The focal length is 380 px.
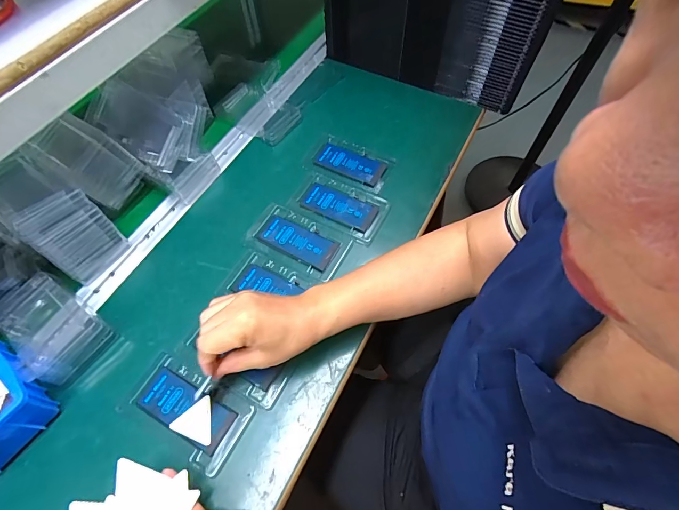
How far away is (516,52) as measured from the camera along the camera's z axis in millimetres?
523

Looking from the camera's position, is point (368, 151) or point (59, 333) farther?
point (368, 151)

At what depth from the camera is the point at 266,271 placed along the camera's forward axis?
1.511ft

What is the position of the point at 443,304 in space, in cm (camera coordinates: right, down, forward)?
(11.8, 5.7, 42.7)

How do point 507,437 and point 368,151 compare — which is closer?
point 507,437

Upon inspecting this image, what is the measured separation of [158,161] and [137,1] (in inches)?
7.10

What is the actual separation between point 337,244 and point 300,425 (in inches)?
8.45

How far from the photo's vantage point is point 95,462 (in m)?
0.371

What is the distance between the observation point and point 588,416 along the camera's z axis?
0.177 m

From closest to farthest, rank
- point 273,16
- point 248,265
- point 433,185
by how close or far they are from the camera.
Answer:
point 248,265 → point 433,185 → point 273,16

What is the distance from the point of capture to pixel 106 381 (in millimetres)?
407

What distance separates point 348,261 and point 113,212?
0.323m

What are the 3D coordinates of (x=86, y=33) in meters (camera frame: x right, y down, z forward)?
(-0.245, -0.213, 0.363)

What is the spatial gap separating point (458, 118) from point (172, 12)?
0.416m

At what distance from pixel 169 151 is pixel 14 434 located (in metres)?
0.351

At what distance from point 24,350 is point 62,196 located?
0.177m

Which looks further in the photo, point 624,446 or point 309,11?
point 309,11

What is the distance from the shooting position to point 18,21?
1.211 ft

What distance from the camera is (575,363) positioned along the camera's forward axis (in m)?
0.233

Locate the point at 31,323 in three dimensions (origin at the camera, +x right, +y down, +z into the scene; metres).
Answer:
(-0.358, 0.080, 0.437)

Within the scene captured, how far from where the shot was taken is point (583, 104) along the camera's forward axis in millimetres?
1015

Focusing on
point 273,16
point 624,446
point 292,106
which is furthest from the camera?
point 273,16

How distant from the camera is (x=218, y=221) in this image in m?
0.505
